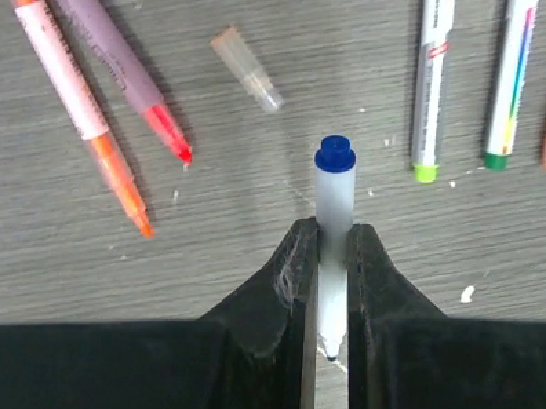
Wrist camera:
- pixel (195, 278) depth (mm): 236
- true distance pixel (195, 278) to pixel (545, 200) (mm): 153
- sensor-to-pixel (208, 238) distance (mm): 228
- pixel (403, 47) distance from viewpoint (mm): 192
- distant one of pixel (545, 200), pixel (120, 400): pixel (545, 200)
